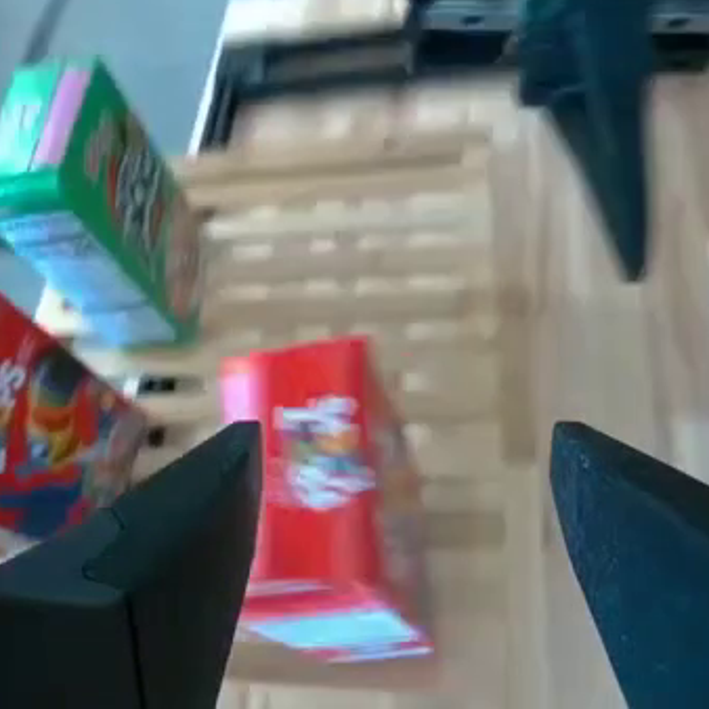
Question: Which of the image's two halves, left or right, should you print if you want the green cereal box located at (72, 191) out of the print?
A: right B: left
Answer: A

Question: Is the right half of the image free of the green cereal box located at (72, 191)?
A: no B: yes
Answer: B

